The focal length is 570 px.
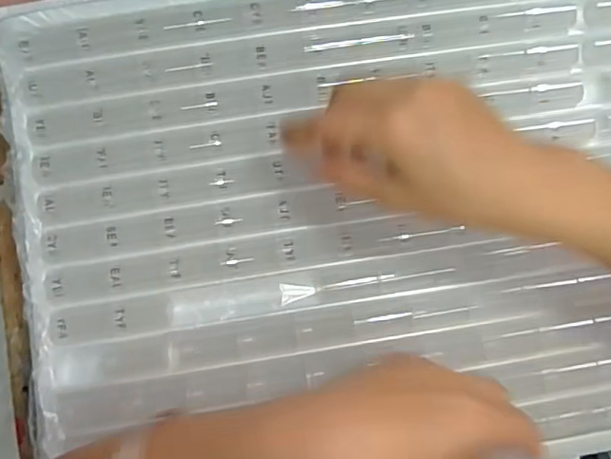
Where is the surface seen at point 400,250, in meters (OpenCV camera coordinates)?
(0.062, 0.012, 0.376)

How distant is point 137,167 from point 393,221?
0.569 ft

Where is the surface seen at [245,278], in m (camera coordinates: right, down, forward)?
(-0.039, 0.031, 0.382)

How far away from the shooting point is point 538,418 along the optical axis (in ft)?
1.243

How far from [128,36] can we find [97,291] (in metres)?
0.167

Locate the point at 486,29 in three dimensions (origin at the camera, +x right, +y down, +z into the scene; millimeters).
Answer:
(125, -139, 384)

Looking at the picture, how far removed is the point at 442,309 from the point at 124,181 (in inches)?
8.81

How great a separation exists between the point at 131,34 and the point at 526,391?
344 millimetres

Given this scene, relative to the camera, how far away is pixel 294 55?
37.8 centimetres

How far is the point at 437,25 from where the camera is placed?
0.381 m

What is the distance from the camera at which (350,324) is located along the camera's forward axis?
0.378 metres

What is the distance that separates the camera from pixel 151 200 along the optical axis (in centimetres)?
37.8

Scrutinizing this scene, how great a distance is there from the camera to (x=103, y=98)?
1.227ft

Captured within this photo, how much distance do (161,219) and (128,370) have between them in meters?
0.097

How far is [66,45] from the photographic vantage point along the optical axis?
366 millimetres

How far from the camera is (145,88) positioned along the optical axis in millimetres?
376

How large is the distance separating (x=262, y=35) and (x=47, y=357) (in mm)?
252

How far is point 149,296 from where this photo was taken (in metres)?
0.379
